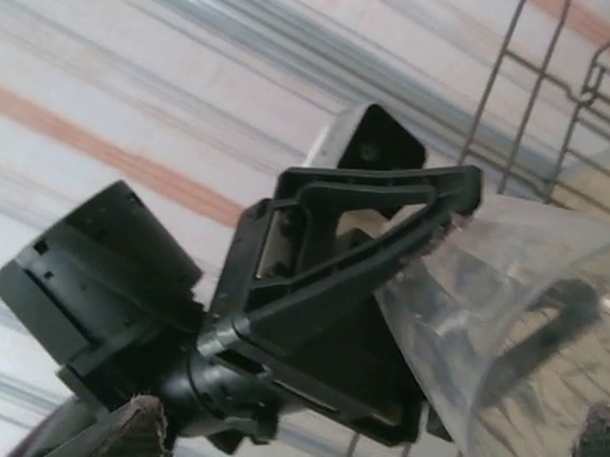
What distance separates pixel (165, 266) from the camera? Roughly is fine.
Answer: It's about 11 inches away.
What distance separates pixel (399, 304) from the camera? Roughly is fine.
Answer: It's about 7 inches away.
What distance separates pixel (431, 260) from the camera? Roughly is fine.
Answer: It's about 6 inches away.
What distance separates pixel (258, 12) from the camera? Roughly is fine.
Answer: It's about 31 inches away.
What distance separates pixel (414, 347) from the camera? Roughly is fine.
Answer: It's about 6 inches away.
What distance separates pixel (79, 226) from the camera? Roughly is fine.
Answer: It's about 10 inches away.
